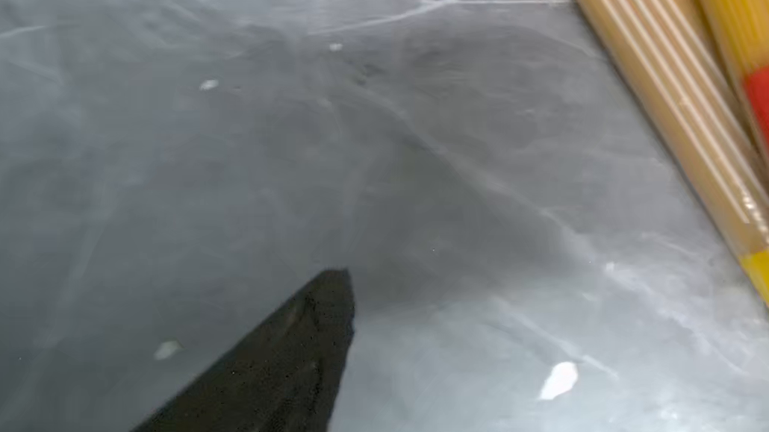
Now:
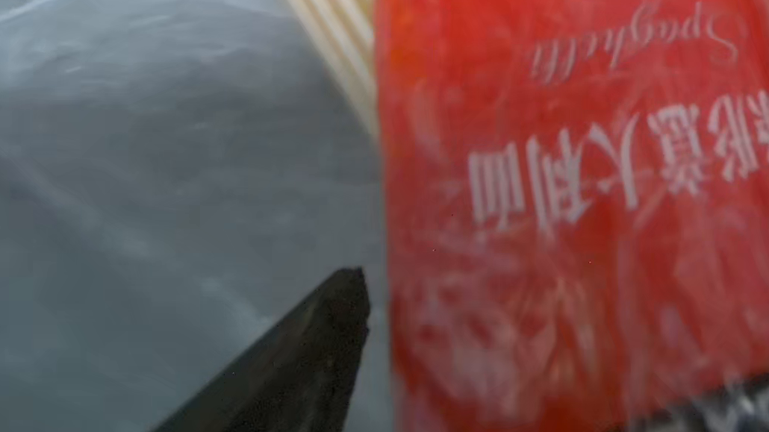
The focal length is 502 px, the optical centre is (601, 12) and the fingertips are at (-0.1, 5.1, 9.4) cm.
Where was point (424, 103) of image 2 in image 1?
out of view
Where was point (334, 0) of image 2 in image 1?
[663, 48]
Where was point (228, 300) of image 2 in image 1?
[557, 221]
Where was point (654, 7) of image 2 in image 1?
out of view
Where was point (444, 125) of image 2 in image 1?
out of view
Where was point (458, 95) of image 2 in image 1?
out of view
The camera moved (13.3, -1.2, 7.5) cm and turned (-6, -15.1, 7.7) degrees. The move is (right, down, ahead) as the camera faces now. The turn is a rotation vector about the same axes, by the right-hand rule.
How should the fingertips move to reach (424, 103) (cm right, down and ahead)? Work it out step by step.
Same point in image 1: out of view, so can't triangulate
Depth: about 7.6 cm
Right of the camera = (x - centre x) * depth / focal length = (424 - 601) * 7.6 / 502 = -2.7 cm
Down from the camera = (y - centre y) * depth / focal length = (103 - 12) * 7.6 / 502 = 1.4 cm
Offset = (right, down, depth) - fingertips = (-2.7, 1.4, 7.6) - (-0.1, 5.1, 9.4) = (-2.6, -3.7, -1.8) cm
Between the fingers? no
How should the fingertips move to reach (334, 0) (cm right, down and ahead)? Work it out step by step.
Same point in image 1: (663, 48)
Lens distortion: small
Corrected for the turn = (663, 48) rotated by (6, 15.1, -7.7) degrees = (806, -23)
Shift in x = 806 - 334 = 472 px
Pixels from centre = 806 - 601 = 205 px
Depth = (focal length * move right - pixels from centre * move ahead) / shift = (502 * 13.3 - 205 * 7.5) / 472 = (6676.6 - 1537.5) / 472 = 5139.1 / 472 = 10.9 cm
Right of the camera = (x - centre x) * depth / focal length = (334 - 601) * 10.9 / 502 = -5.8 cm
Down from the camera = (y - centre y) * depth / focal length = (0 - 12) * 10.9 / 502 = -0.3 cm
Offset = (right, down, depth) - fingertips = (-5.8, -0.3, 10.9) - (-0.1, 5.1, 9.4) = (-5.7, -5.4, 1.5) cm
Between the fingers? no
